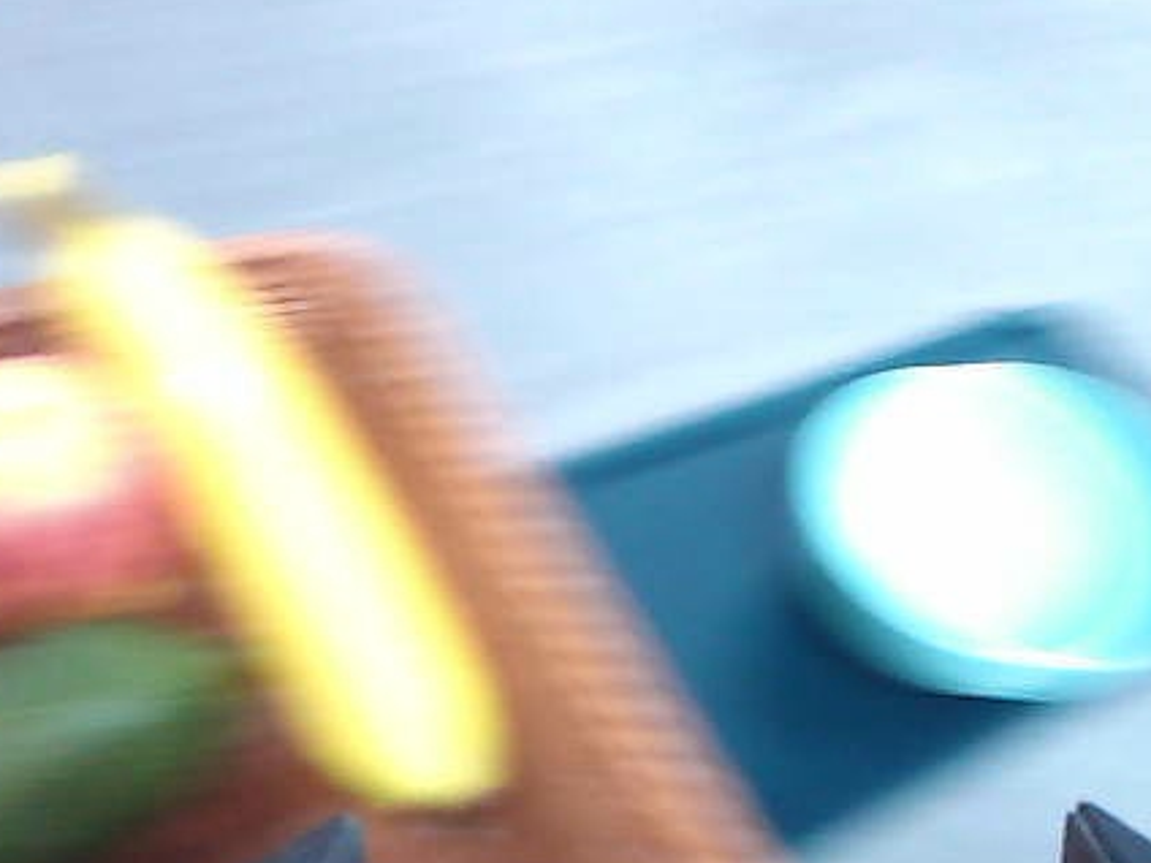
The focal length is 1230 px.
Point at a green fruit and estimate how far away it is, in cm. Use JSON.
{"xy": [31, 755], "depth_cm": 27.6}
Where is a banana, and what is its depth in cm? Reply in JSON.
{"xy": [275, 522], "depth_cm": 33.2}
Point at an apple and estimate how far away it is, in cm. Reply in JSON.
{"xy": [9, 481], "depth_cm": 29.8}
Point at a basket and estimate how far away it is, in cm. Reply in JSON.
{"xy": [620, 796], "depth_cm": 30.7}
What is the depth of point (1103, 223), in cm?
59.3
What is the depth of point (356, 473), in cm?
36.9
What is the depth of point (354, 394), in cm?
38.3
